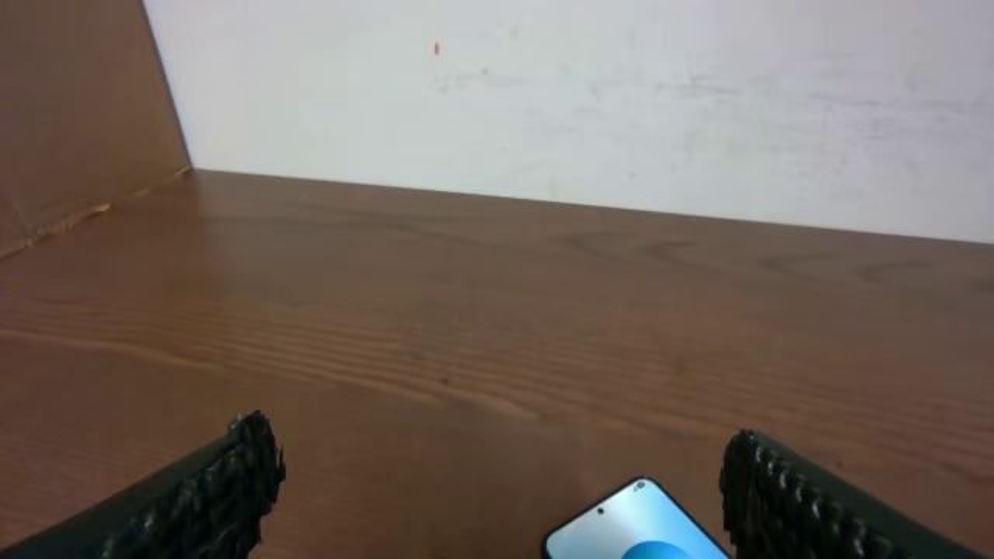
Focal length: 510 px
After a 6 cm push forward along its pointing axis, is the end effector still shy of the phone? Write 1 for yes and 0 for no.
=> 1
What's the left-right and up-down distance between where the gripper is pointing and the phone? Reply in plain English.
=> Move 6.9 cm to the right and 14.8 cm down to align with the phone.
